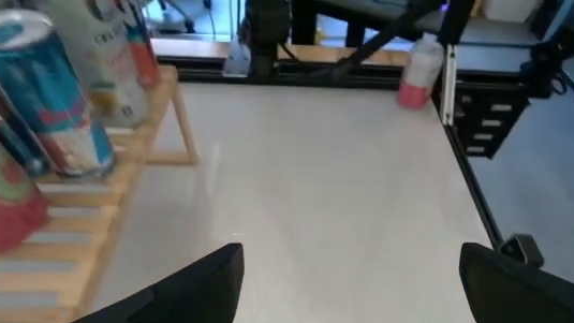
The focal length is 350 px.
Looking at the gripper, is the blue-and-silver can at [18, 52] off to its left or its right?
left
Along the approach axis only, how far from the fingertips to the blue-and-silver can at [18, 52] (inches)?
5.6 in
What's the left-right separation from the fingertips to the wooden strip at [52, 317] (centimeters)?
19.8 cm left
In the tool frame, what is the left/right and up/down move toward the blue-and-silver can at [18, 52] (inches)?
7.9 in left, then 2.7 in up
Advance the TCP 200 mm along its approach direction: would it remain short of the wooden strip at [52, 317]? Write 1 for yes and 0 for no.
0
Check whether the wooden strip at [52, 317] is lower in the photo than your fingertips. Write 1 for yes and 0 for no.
1
